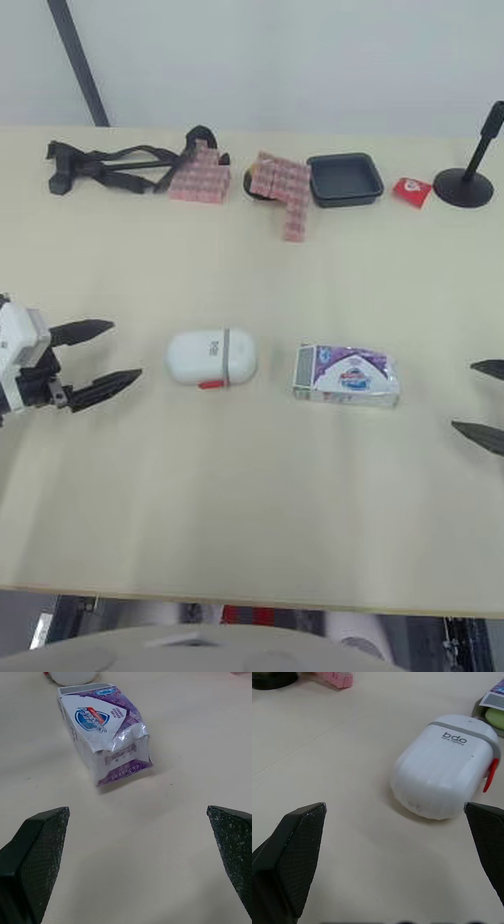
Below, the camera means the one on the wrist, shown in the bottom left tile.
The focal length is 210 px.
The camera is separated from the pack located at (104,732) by 15.9 cm.
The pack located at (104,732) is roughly 6.2 cm across.
